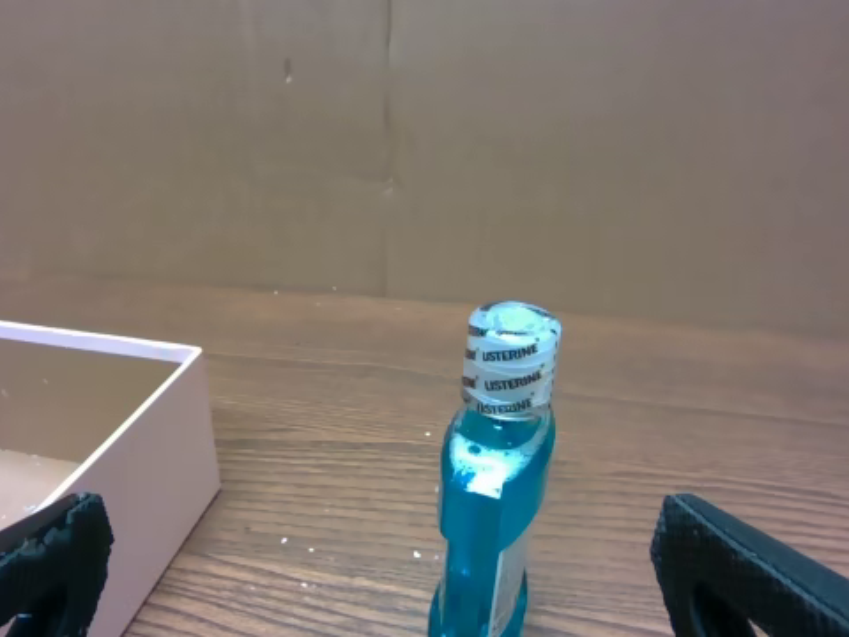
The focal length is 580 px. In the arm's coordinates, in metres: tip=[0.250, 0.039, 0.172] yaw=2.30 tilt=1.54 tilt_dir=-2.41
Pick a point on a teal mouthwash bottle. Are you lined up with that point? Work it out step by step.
Teal mouthwash bottle: at (497, 445)
Going straight down, the gripper lands: below the picture
Offset right in the picture ≈ 0.042 m
Offset up in the picture ≈ 0.085 m
Picture right, in the arm's axes = (cos(yaw), sin(yaw)) = (cos(2.30), sin(2.30)) = (-0.666, 0.746)
Picture up, in the arm's axes = (-sin(yaw), cos(yaw)) = (-0.746, -0.666)
Move = offset right × picture right + offset up × picture up = 0.042 × (-0.666, 0.746) + 0.085 × (-0.746, -0.666) = (-0.091, -0.025) m
Target = tip + move = (0.250, 0.039) + (-0.091, -0.025) = (0.159, 0.014) m
Length of the move = √((-0.091)² + (-0.025)²) = 0.094 m
Lined up (within 0.02 m)? 0.094 ≥ 0.02, so no
